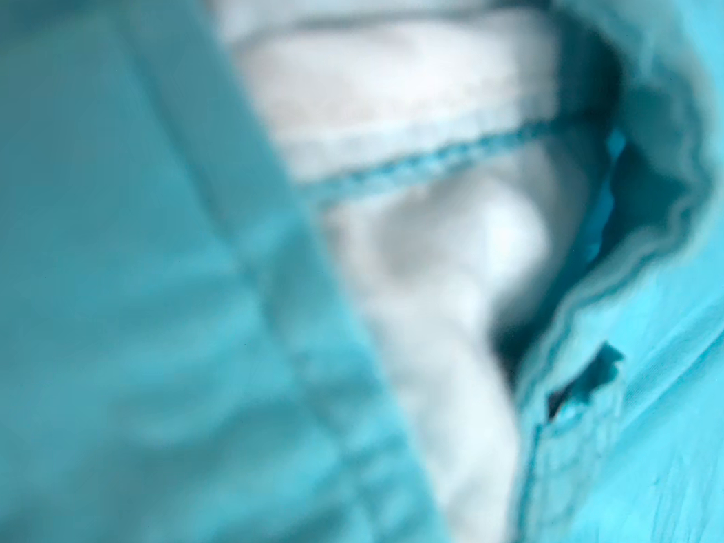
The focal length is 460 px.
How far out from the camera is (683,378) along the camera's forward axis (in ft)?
0.407

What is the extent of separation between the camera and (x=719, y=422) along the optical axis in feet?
0.428

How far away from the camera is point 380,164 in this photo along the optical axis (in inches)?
1.80

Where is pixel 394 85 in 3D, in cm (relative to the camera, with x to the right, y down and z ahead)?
(0.3, -1.6, 4.5)

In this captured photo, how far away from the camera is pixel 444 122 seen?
47 millimetres

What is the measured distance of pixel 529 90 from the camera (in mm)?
51

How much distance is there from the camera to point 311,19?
4.5 cm

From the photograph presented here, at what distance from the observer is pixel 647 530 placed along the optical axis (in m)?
0.119

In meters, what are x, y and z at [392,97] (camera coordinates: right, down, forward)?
(0.003, -0.015, 0.045)

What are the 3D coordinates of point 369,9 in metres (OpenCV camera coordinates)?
(0.001, -0.023, 0.046)

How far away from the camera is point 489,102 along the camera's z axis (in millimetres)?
48

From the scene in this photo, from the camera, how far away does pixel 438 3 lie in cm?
4.8

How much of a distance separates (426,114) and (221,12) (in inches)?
0.78
